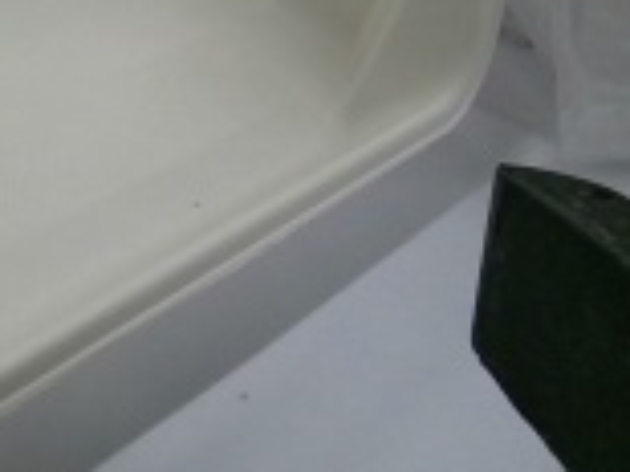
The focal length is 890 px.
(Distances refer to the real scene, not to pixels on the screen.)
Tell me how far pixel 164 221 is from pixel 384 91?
0.224 ft

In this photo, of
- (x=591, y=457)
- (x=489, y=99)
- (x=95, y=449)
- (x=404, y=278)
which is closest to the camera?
(x=591, y=457)

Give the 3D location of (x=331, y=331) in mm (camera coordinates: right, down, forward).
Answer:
(2, 19, 184)

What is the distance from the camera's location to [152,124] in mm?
209

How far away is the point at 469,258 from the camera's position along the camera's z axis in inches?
8.29

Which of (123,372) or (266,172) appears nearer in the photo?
(123,372)

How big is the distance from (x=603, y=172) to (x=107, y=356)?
0.482ft

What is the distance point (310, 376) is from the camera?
0.574 feet

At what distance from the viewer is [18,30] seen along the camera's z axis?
0.722 ft

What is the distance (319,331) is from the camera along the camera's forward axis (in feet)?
0.602

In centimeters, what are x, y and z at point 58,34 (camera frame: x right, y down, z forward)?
(-6.7, -5.3, 22.4)

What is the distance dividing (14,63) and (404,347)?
0.377ft

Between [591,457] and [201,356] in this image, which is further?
[201,356]

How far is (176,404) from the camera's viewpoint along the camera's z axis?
16.1 cm

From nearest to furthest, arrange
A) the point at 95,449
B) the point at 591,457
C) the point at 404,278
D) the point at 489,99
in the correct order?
the point at 591,457, the point at 95,449, the point at 404,278, the point at 489,99

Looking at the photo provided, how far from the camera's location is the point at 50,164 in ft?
0.625

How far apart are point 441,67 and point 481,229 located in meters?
0.039

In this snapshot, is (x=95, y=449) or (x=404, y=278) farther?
(x=404, y=278)

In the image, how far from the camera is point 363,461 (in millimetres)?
165

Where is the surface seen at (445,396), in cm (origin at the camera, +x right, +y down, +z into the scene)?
(2.4, 3.1, 18.1)

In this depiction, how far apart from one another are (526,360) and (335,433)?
0.239 ft

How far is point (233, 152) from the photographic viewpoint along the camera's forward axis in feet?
0.688
